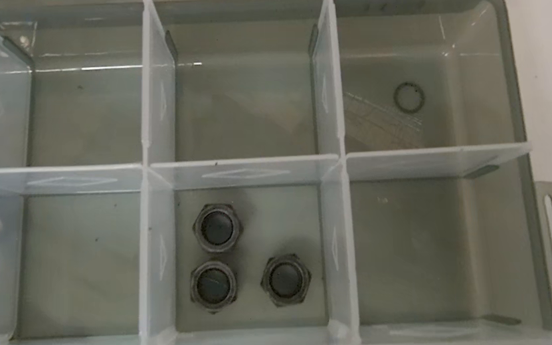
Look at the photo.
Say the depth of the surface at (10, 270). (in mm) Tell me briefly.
Roughly 194 mm.
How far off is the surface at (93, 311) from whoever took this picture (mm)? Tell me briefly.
About 200 mm.
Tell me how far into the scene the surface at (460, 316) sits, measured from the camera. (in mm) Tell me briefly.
Its depth is about 210 mm.
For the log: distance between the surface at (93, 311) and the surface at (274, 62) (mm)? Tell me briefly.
roughly 140 mm
